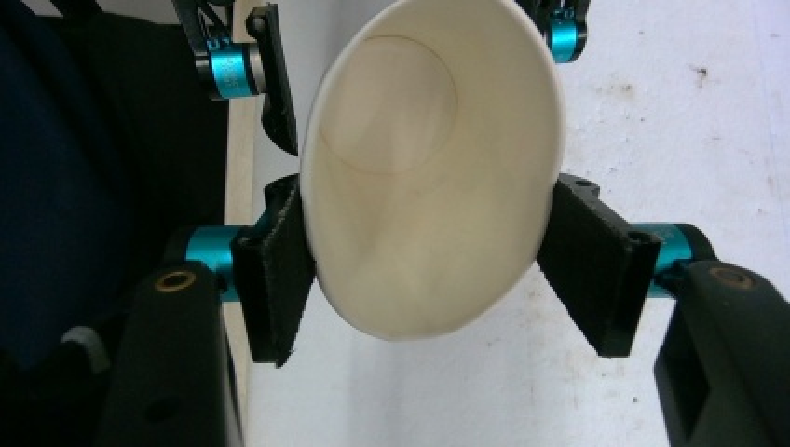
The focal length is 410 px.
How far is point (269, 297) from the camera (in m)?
0.072
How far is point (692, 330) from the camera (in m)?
0.061
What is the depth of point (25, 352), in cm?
21.9
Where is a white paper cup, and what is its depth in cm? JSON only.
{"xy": [431, 159], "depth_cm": 14.4}
